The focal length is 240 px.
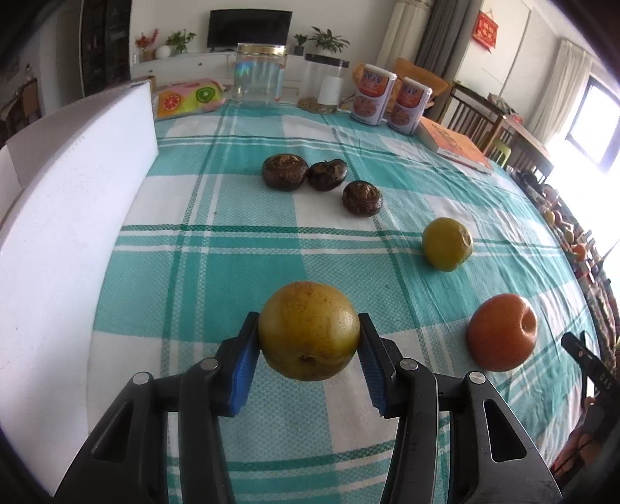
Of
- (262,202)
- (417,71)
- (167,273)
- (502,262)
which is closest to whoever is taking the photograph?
(167,273)

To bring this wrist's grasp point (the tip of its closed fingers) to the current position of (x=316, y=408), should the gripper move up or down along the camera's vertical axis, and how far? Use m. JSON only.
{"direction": "down", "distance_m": 0.056}

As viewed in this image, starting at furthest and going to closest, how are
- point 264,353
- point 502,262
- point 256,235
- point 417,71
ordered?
point 417,71 → point 502,262 → point 256,235 → point 264,353

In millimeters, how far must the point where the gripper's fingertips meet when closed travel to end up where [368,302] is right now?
65

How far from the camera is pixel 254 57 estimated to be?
28.6cm

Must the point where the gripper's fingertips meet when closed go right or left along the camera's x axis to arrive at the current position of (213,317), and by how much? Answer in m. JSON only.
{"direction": "left", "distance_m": 0.061}

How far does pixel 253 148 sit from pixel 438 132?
1.387ft

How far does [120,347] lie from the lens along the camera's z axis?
0.115 metres

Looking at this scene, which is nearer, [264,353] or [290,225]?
[264,353]

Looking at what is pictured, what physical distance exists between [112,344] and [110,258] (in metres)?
0.075

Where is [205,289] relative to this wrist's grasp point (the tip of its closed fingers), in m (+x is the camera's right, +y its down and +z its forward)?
(-0.070, -0.013, 0.025)

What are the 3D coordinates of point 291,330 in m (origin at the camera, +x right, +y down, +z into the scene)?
(-0.006, 0.029, 0.091)

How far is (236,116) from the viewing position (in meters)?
0.330

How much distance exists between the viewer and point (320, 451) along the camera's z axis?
0.106m

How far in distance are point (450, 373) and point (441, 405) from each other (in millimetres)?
115

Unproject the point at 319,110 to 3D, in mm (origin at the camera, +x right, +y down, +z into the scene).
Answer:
(24, -276, 390)

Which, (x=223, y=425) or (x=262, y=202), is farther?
(x=262, y=202)

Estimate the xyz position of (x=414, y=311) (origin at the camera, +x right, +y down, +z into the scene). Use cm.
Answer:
(8.6, 4.3, 17.5)

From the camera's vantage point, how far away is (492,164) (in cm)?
52.7

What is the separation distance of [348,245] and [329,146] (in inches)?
7.06

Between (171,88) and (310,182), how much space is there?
1.120 feet

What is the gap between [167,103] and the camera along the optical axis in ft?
0.948

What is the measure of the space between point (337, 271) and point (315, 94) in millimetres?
364

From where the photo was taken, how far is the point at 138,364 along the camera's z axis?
0.113m

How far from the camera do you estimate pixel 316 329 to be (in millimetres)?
90

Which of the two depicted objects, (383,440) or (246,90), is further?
(246,90)

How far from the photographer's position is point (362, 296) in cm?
17.7
